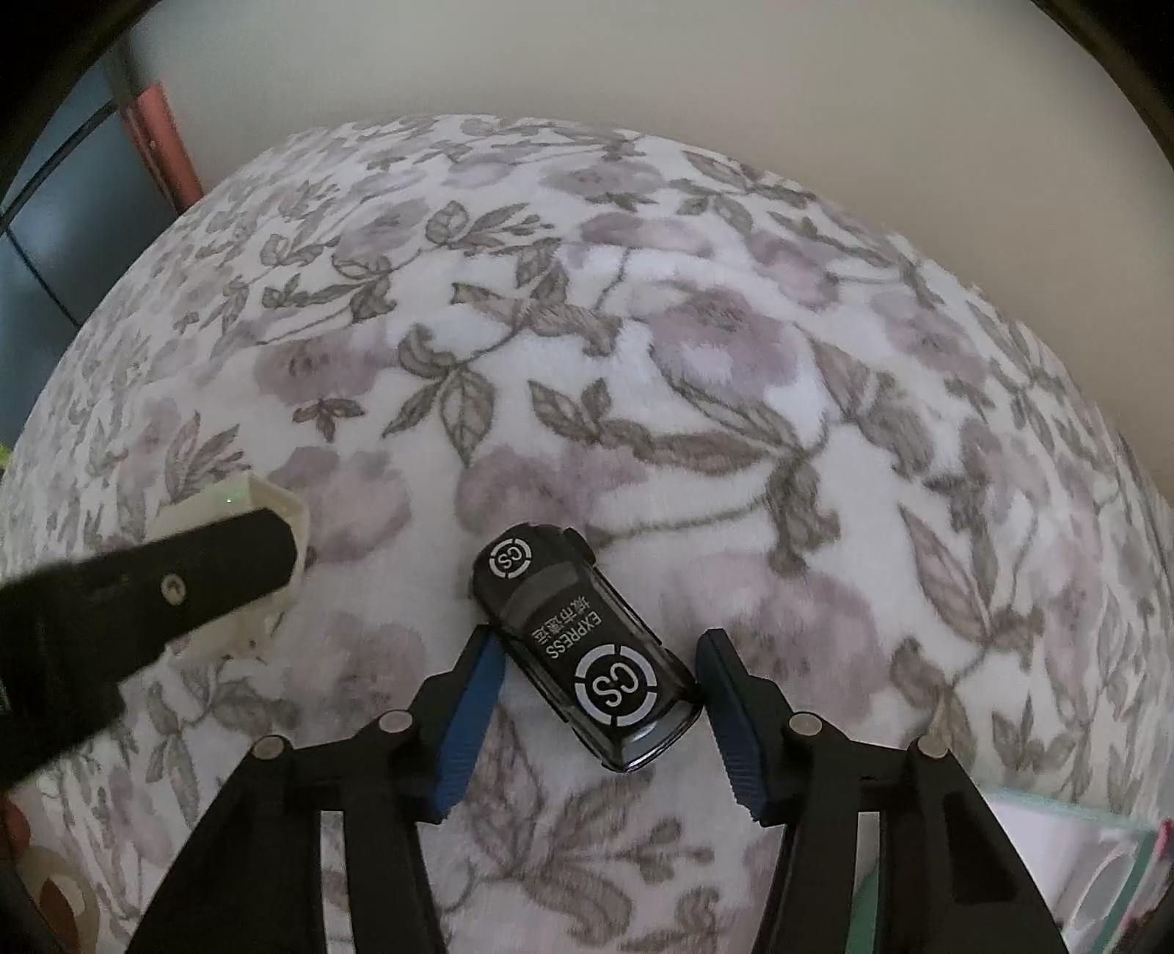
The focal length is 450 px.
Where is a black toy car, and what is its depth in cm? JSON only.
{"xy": [584, 646], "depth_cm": 10.1}
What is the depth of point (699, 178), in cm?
22.0
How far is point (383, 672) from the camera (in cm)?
12.2
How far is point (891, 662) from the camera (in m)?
0.119
